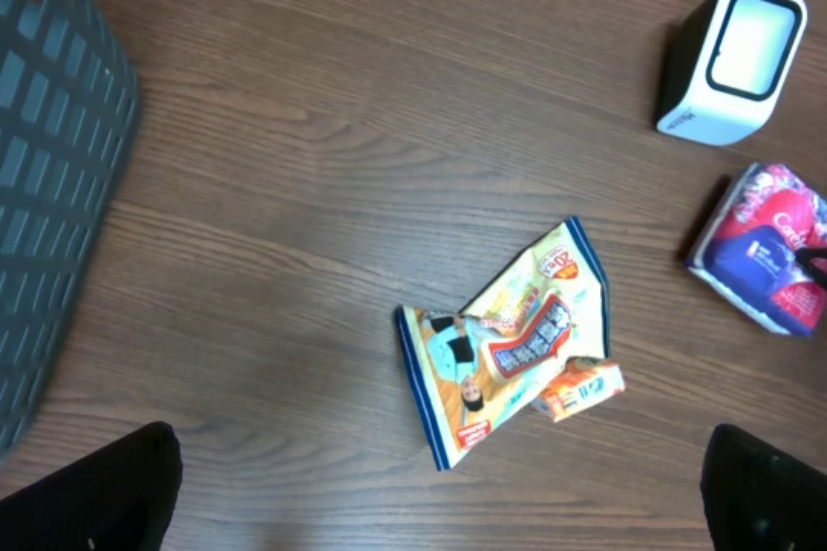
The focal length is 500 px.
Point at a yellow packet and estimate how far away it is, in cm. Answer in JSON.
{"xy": [487, 352], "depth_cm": 42.0}
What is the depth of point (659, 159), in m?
0.505
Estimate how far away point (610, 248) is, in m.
0.492
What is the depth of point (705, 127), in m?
0.480
